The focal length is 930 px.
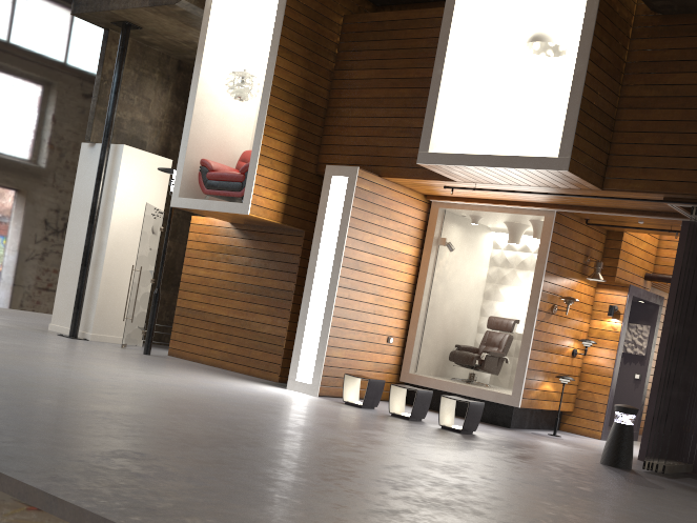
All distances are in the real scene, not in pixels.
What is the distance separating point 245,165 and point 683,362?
251 inches

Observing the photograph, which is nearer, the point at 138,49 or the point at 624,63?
the point at 624,63

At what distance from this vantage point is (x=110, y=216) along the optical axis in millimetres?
15301

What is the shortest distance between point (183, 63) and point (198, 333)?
17.3ft

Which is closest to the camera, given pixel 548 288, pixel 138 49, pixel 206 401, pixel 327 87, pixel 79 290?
pixel 206 401

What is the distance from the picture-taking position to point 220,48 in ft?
45.7

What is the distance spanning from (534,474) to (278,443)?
246 cm

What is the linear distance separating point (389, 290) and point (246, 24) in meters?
4.55

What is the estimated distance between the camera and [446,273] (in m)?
14.0

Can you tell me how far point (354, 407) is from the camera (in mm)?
11636

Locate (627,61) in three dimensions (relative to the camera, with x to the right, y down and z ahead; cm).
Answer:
(320, -228, 1085)

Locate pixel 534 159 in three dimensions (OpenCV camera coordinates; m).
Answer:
(2.05, -1.11, 10.32)

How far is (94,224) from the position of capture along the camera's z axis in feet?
49.8

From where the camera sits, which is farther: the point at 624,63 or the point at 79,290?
the point at 79,290

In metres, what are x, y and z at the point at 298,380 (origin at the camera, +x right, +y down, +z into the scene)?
(-0.68, 1.60, 12.52)

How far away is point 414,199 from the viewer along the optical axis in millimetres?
13499

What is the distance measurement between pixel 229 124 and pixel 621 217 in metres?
5.87

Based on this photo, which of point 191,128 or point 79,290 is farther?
point 79,290

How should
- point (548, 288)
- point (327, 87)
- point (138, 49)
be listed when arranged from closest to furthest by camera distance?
point (548, 288)
point (327, 87)
point (138, 49)

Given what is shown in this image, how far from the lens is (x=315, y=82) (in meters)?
13.4

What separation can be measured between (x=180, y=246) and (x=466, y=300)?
5.79 meters

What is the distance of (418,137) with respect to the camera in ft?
41.1

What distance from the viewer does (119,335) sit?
15588 mm
